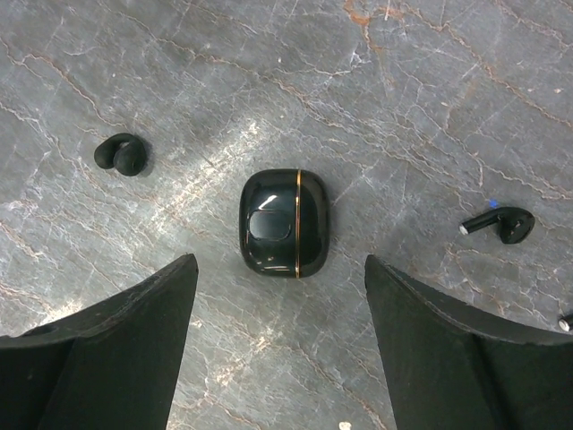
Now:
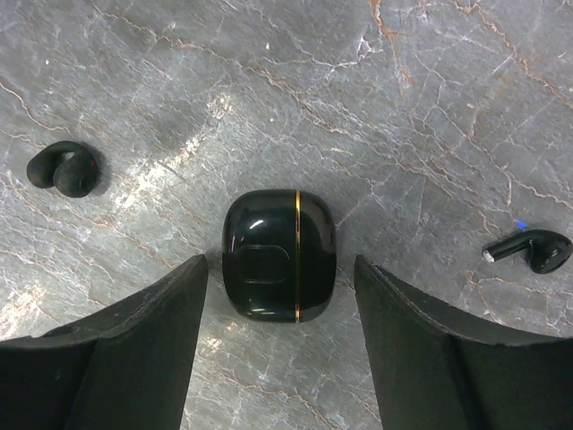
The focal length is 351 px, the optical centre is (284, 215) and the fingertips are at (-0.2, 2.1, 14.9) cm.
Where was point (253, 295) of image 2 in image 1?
[262, 250]
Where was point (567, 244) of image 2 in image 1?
[528, 217]
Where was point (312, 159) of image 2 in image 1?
[314, 147]
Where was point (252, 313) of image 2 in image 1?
[260, 268]
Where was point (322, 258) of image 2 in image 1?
[318, 223]
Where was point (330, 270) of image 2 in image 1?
[324, 233]
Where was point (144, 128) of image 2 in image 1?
[183, 124]
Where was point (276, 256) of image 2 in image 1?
[280, 219]
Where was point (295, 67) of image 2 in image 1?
[300, 75]
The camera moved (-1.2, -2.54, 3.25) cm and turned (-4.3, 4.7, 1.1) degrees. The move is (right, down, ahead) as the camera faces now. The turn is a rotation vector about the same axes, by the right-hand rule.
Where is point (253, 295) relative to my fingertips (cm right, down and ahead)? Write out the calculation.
Same point in image 1: (262, 250)
Lens distortion: small
Corrected for the turn = (262, 250) rotated by (4.3, -4.7, -1.1) degrees = (233, 224)
Parallax in y = 224 - 295 = -71 px
Pixels from centre = 224 - 215 = 9 px
Depth = (focal length * move down - pixels from centre * move ahead) / parallax = (351 * (-2.54) - 9 * 3.25) / (-71) = (-891.54 - 29.25) / (-71) = -920.79 / (-71) = 13.0 cm
Right of the camera = (x - centre x) * depth / focal length = (253 - 284) * 13.0 / 351 = -1.1 cm
Down from the camera = (y - centre y) * depth / focal length = (295 - 215) * 13.0 / 351 = 3.0 cm
Offset = (right, down, depth) - fingertips = (-1.1, 3.0, 13.0) - (-0.2, 2.1, 14.9) = (-0.9, 0.9, -1.9) cm
Between the fingers? yes
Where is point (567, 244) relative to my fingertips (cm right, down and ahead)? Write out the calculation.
Same point in image 1: (528, 217)
Lens distortion: small
Corrected for the turn = (528, 217) rotated by (4.3, -4.7, -1.1) degrees = (488, 187)
Parallax in x = 488 - 567 = -79 px
Pixels from centre = 488 - 284 = 204 px
Depth = (focal length * move right - pixels from centre * move ahead) / parallax = (351 * (-1.2) - 204 * 3.25) / (-79) = (-421.2 - 663) / (-79) = -1084.2 / (-79) = 13.7 cm
Right of the camera ~ 11.2 cm
Down from the camera ~ 1.1 cm
Offset = (right, down, depth) - fingertips = (11.2, 1.1, 13.7) - (-0.2, 2.1, 14.9) = (11.4, -1.0, -1.2) cm
Between the fingers? no
